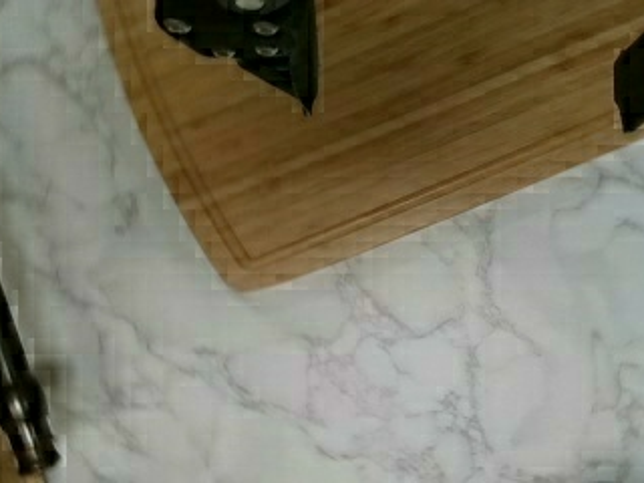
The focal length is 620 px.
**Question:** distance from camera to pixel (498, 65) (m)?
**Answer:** 0.428 m

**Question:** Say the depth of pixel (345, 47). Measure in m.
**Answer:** 0.434 m

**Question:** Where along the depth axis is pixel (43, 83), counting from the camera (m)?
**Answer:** 0.459 m

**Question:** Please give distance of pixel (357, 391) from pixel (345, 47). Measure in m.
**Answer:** 0.242 m

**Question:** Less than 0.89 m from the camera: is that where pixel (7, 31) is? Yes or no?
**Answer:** Yes

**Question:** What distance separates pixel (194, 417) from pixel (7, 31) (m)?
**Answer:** 0.313 m

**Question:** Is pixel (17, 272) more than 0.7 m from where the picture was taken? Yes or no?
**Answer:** No

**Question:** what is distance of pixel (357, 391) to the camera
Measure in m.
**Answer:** 0.437 m

